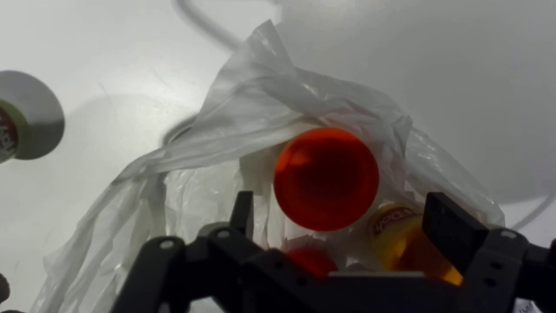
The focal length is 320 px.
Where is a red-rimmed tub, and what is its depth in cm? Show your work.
Position in the image: (325, 179)
Edges: (273, 179), (379, 179)
Size in pixels = 379 - 273 = 106 px
True size ~ 5.1 cm
Depth = focal length * true size / size in pixels = 320 * 5.1 / 106 = 15.4 cm
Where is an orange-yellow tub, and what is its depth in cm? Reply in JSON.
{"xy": [399, 244], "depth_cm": 17.4}
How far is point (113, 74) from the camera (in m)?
0.187
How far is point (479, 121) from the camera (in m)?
0.208
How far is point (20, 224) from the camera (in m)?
0.210
